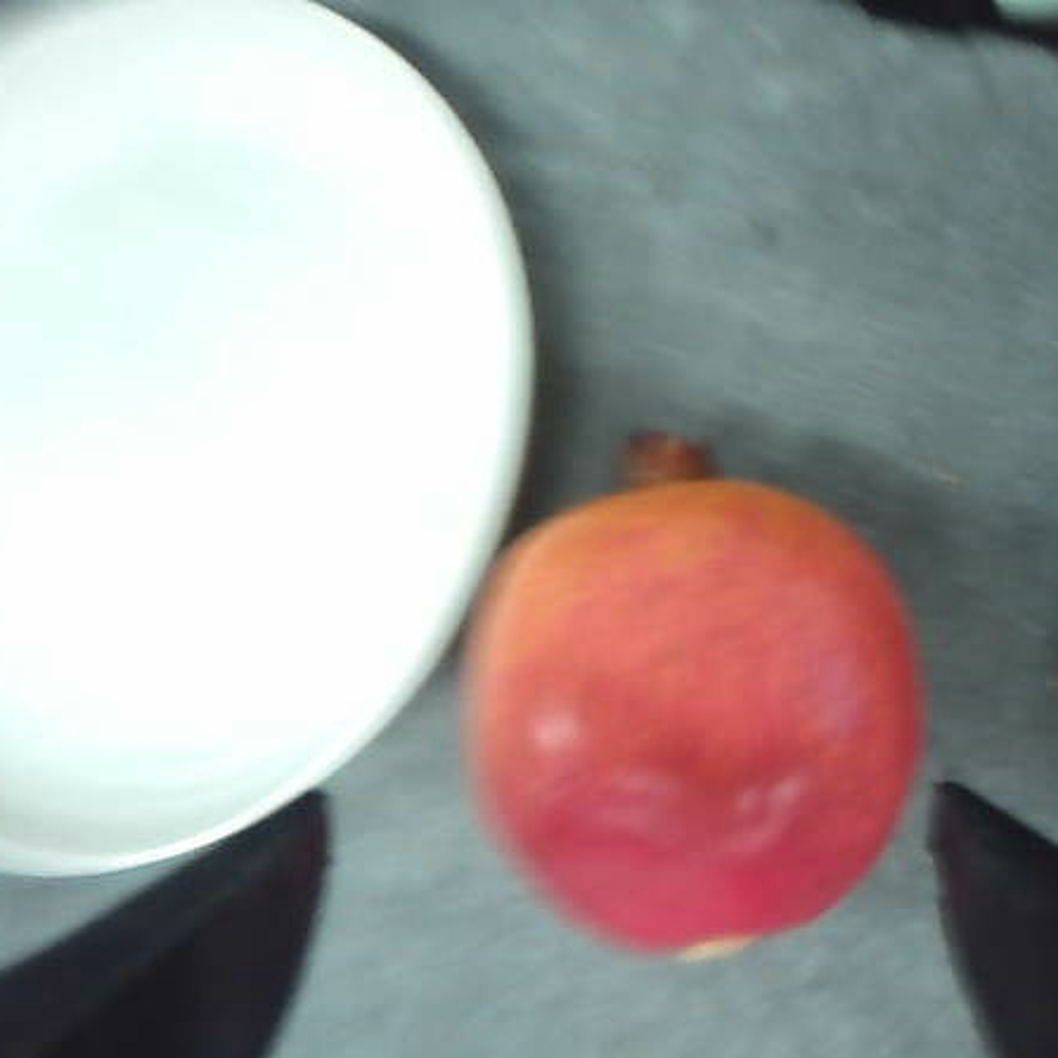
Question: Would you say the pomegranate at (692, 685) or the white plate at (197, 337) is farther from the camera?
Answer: white plate

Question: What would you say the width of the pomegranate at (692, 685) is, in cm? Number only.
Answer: 7.6

